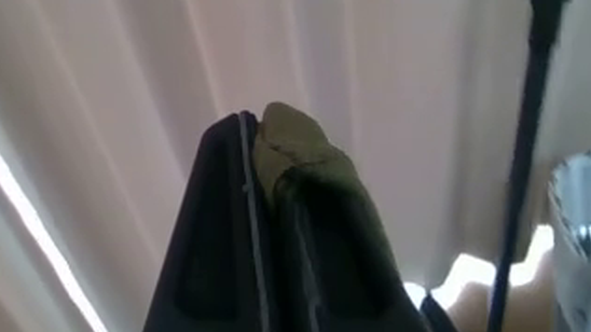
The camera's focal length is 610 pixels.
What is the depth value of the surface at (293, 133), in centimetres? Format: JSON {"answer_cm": 10.3}
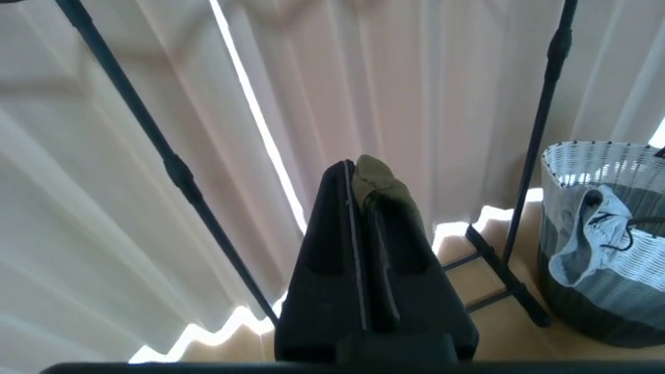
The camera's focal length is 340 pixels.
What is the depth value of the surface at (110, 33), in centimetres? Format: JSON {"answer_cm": 55.4}
